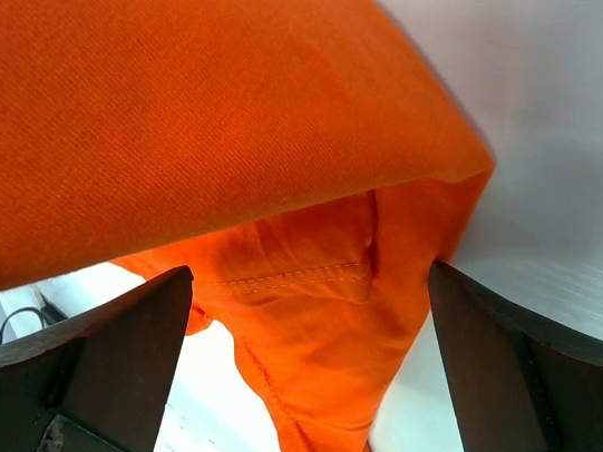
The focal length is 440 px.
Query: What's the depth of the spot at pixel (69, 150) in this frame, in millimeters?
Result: About 73 mm.
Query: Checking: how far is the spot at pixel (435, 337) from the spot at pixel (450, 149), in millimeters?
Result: About 86 mm.
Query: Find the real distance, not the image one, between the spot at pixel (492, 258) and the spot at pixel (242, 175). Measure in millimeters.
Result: About 92 mm.
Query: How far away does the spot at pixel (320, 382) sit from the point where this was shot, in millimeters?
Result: About 200 mm.
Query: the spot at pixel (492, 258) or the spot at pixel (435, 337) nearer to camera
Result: The spot at pixel (492, 258).
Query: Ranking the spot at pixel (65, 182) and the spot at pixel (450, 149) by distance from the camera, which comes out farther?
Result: The spot at pixel (450, 149).
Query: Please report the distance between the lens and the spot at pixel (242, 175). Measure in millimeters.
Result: About 85 mm.
